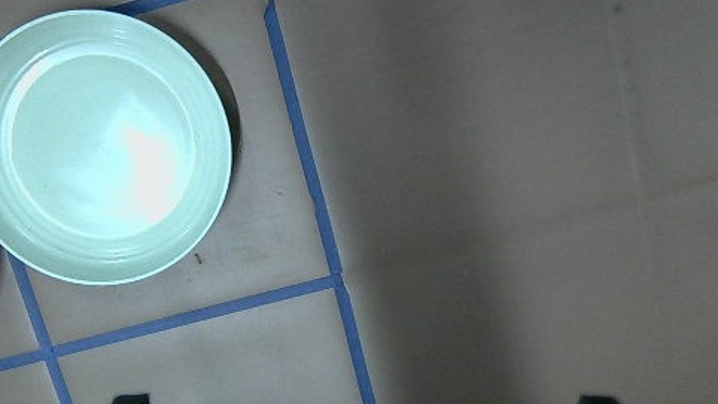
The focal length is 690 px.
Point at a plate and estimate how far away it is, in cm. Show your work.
Position in the image: (94, 146)
Opposite edges: (94, 11), (94, 283)
Apparent span = 283 − 11 = 272 px
True span ≈ 19.7 cm
Distance = focal length × true span / apparent span = 690 × 19.7 / 272 = 50.0 cm
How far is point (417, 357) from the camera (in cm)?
54.4
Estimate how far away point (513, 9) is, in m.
0.499
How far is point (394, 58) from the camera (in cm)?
50.4
